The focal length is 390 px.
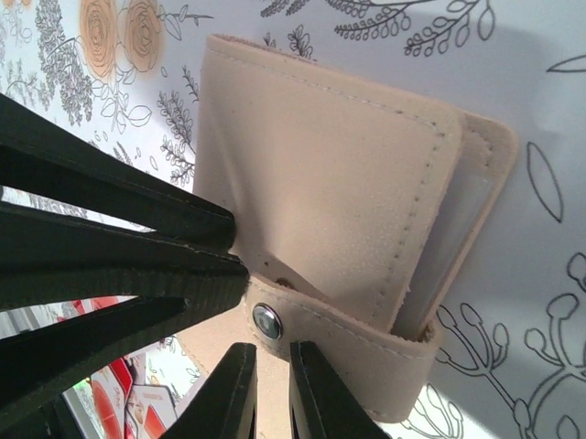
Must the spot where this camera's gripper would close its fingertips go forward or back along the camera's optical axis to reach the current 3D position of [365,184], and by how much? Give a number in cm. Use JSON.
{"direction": "back", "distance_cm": 2.2}

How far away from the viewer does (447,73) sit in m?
0.07

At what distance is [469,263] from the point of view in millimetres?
80

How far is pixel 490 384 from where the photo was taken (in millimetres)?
81

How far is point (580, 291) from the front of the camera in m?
0.07

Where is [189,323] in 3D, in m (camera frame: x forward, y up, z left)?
(0.096, -0.026, 0.026)

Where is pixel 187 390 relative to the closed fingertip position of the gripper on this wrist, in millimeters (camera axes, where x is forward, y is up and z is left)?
(84, -45, 46)

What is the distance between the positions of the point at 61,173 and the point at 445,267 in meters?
0.08

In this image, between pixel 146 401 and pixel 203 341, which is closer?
pixel 203 341

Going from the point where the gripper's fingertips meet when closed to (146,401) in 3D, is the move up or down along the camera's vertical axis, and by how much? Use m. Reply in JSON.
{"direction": "down", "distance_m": 0.068}

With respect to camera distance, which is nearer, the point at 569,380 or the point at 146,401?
the point at 569,380

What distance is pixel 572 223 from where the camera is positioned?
67 millimetres

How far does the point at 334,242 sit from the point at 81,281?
0.05m

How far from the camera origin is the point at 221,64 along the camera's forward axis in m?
0.10

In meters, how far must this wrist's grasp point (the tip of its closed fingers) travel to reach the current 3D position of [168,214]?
0.05

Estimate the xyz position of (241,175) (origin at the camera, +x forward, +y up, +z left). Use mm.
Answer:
(98, 11, 13)

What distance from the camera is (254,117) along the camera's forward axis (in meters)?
0.09

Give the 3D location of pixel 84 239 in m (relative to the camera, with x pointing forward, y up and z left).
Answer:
(0.069, -0.004, 0.038)

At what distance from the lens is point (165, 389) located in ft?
0.64

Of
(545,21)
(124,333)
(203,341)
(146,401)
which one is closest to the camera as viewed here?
(545,21)

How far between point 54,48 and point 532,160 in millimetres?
239

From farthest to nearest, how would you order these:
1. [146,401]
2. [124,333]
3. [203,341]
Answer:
[146,401], [203,341], [124,333]

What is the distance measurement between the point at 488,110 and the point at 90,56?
17.9 centimetres

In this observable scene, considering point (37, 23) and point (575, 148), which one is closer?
point (575, 148)

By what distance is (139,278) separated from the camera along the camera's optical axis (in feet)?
0.25
